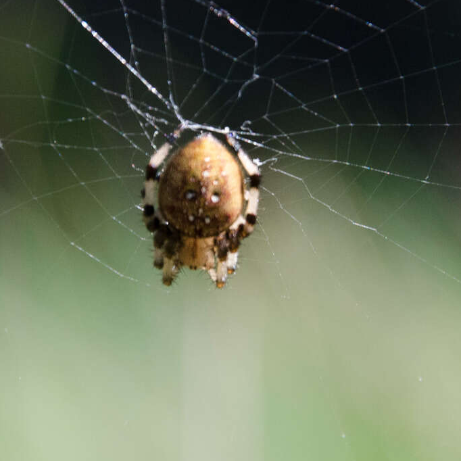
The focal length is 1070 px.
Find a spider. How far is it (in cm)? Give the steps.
Location: (200, 204)
Endpoints: (193, 268), (207, 132)
Apparent span = sqrt((207 - 193)^2 + (268 - 132)^2) = 137 px
True span: about 1.2 cm
Depth = focal length * true span / apparent span = 1070 * 1.2 / 137 = 9.4 cm
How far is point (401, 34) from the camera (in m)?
0.12
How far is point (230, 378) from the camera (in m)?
0.07
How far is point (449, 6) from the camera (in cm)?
12.4
